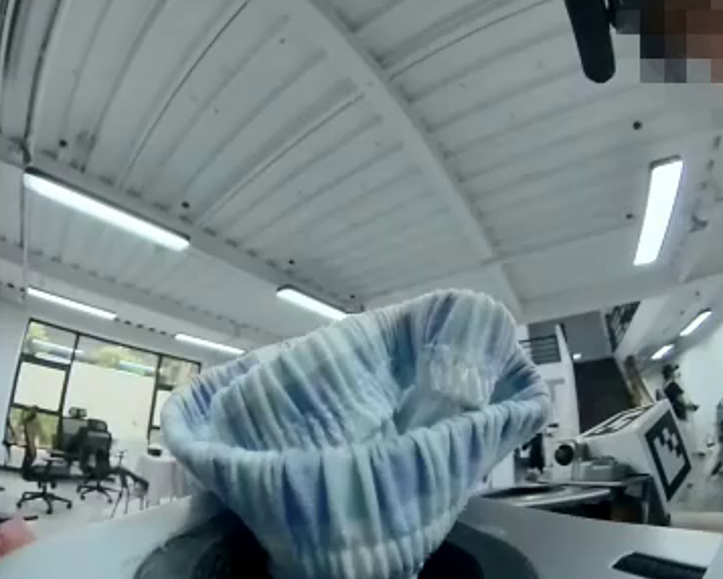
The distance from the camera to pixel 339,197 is 2.28 metres.
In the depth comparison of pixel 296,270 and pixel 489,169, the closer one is pixel 489,169.
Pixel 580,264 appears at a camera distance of 3.01 metres.
